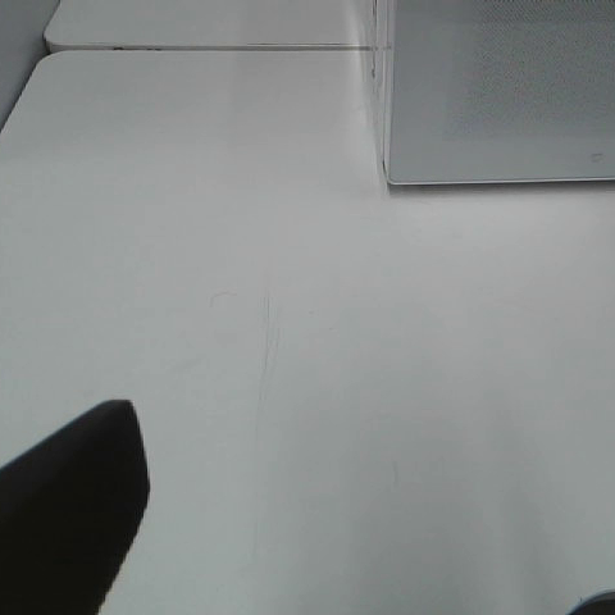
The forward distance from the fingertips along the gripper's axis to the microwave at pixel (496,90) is 37.8 cm.
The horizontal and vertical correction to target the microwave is 7.7 cm right and 3.7 cm up.
